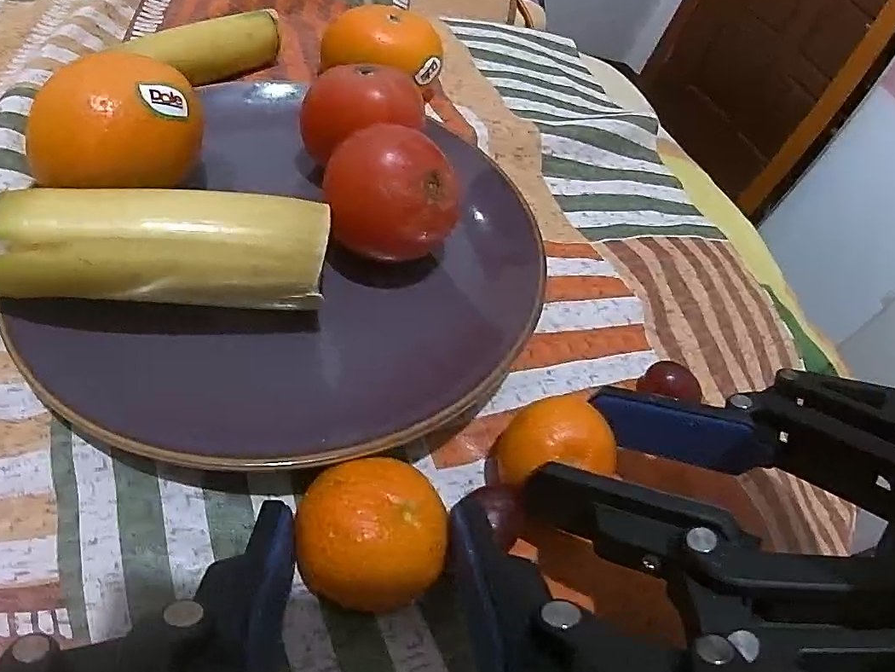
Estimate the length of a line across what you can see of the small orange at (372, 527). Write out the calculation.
Physical size ≈ 3.6 cm
Edge pixels: (372, 457), (372, 613)
Apparent size = 613 − 457 = 156 px
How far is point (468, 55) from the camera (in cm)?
29.0
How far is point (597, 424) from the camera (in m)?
0.13
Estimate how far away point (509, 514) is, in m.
0.13
